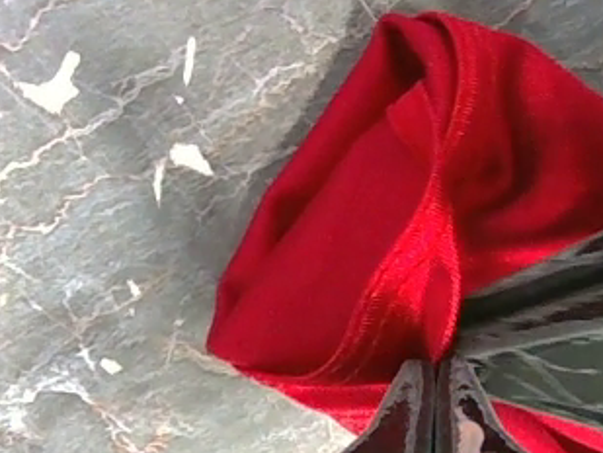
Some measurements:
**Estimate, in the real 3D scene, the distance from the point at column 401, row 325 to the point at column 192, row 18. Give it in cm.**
6.4 centimetres

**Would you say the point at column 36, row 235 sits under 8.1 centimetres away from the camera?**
no

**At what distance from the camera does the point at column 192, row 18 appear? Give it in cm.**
15.3 centimetres

